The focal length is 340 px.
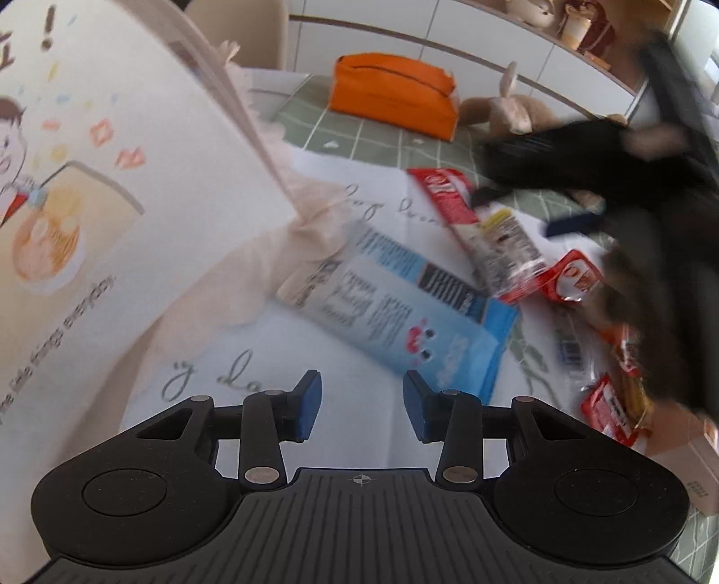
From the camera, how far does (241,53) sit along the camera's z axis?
2.602 feet

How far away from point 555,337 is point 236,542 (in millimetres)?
265

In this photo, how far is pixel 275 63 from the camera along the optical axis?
831mm

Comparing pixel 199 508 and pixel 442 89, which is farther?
pixel 442 89

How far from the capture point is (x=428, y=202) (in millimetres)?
295

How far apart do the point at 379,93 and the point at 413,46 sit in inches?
31.56

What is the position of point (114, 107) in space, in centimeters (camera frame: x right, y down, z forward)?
(-12.1, -9.4, 11.3)

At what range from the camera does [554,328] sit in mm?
242

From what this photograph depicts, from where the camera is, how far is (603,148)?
11.4cm

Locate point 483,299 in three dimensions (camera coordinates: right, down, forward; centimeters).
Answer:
(8.4, 0.2, 21.9)

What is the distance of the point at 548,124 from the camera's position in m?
0.31

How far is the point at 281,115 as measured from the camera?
1.087ft

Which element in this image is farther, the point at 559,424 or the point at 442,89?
the point at 442,89

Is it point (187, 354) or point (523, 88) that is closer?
point (187, 354)

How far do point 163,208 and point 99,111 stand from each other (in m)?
0.07

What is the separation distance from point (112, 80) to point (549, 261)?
369 mm

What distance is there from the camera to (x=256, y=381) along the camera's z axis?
0.580 ft

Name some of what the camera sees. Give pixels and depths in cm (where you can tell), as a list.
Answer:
- red-ended clear packet (485, 224)
- worktop (369, 418): 17.8 cm
- printed paper bag (90, 179): 11.3 cm
- long blue-and-white packet (400, 309): 20.3 cm
